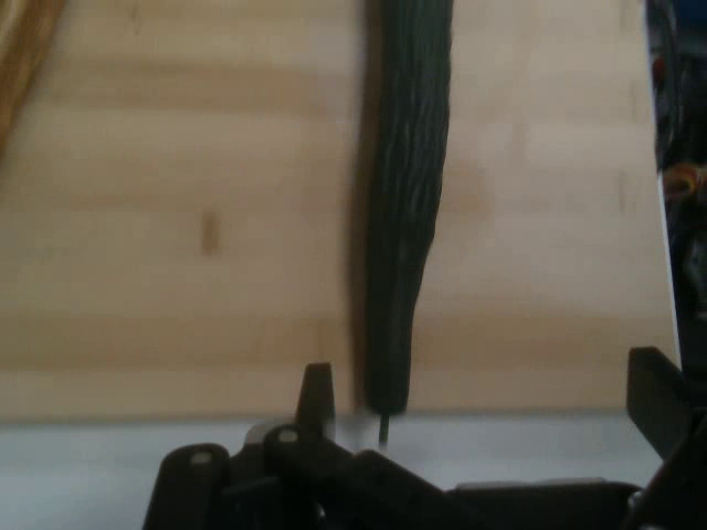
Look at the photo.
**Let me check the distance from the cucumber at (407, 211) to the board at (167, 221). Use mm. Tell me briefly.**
Just about 111mm.

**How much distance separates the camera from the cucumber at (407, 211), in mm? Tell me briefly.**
307mm from the camera.

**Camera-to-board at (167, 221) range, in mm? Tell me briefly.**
Close to 309mm.

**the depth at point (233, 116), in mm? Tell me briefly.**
About 322mm.

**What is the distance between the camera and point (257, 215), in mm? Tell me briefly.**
Estimated at 314mm.

